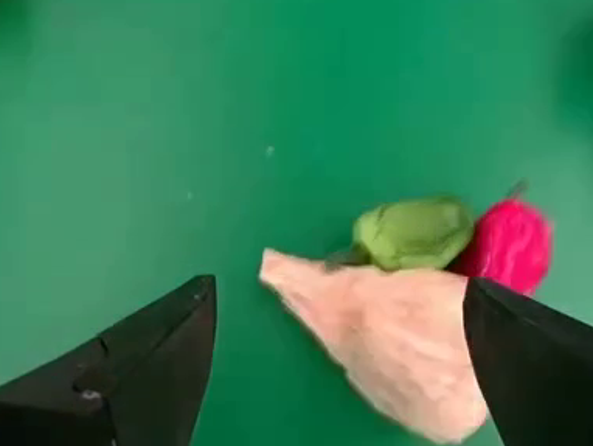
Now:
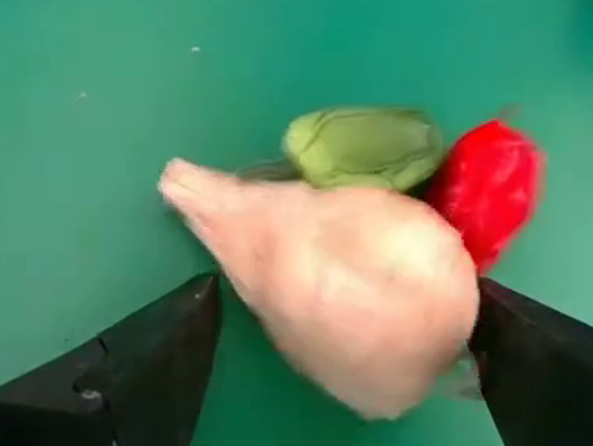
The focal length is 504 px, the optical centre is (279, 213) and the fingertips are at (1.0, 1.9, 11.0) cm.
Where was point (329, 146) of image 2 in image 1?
[391, 236]
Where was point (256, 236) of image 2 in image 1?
[343, 312]
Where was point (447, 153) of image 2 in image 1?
[476, 227]
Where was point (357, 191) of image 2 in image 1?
[420, 274]
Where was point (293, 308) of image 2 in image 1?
[374, 368]
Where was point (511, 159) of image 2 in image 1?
[527, 230]
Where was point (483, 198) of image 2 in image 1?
[508, 263]
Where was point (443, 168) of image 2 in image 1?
[474, 240]
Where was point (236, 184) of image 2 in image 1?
[323, 271]
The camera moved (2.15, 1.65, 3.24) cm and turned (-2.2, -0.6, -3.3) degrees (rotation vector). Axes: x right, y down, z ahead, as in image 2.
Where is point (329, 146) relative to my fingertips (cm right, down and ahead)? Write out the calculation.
Same point in image 1: (391, 236)
Lens distortion: small
With the camera's turn undone = (391, 236) rotated by (2.2, 0.6, 3.3) degrees = (395, 223)
Parallax in y = 223 - 146 = 77 px
Pixels from centre = 223 - 213 = 10 px
Depth = (focal length * move down - pixels from centre * move ahead) / parallax = (504 * 1.65 - 10 * 3.24) / 77 = (831.6 - 32.4) / 77 = 799.2 / 77 = 10.4 cm
Right of the camera = (x - centre x) * depth / focal length = (329 - 279) * 10.4 / 504 = 1.0 cm
Down from the camera = (y - centre y) * depth / focal length = (146 - 213) * 10.4 / 504 = -1.4 cm
Offset = (right, down, depth) - fingertips = (1.0, -1.4, 10.4) - (1.0, 1.9, 11.0) = (0.0, -3.3, -0.6) cm
Between the fingers? no
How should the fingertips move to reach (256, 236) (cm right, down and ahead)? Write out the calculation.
Same point in image 1: (343, 312)
Lens distortion: small
With the camera's turn undone = (343, 312) rotated by (2.2, 0.6, 3.3) degrees = (343, 296)
Parallax in x = 343 - 256 = 87 px
Pixels from centre = 343 - 279 = 64 px
Depth = (focal length * move right - pixels from centre * move ahead) / parallax = (504 * 2.15 - 64 * 3.24) / 87 = (1083.6 - 207.36) / 87 = 876.24 / 87 = 10.1 cm
Right of the camera = (x - centre x) * depth / focal length = (256 - 279) * 10.1 / 504 = -0.5 cm
Down from the camera = (y - centre y) * depth / focal length = (236 - 213) * 10.1 / 504 = 0.5 cm
Offset = (right, down, depth) - fingertips = (-0.5, 0.5, 10.1) - (1.0, 1.9, 11.0) = (-1.5, -1.4, -0.9) cm
Between the fingers? maybe
